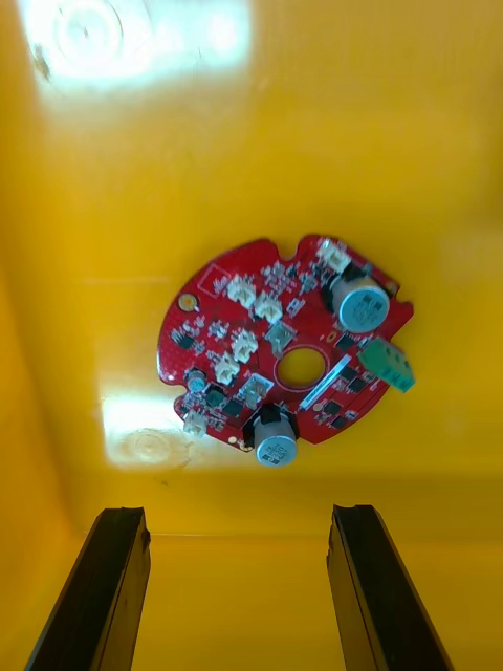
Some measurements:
Q: open gripper how much for the round red circuit board at (289, 346)? A rough figure will do.
A: Roughly 10 cm.
